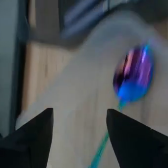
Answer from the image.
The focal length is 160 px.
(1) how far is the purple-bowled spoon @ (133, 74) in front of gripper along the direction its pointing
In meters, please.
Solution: 0.078
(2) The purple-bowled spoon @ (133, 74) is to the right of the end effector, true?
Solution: Yep
